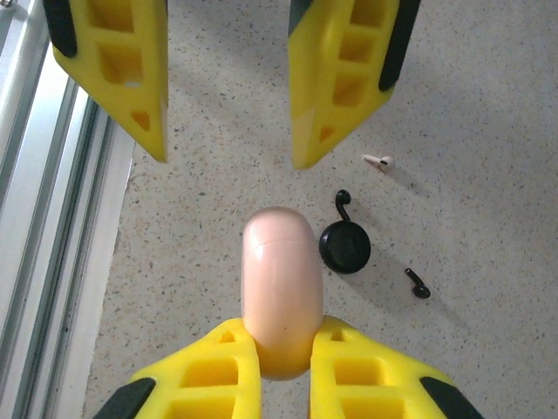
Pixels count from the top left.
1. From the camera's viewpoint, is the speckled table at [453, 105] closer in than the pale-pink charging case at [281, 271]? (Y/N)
N
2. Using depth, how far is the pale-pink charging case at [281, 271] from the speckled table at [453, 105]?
Straight line: 41.2cm.
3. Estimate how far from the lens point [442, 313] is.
It's roughly 34.4cm from the lens.
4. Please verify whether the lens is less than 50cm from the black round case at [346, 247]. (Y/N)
Y
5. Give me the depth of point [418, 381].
Depth: 6.1cm.
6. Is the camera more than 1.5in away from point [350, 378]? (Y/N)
Y
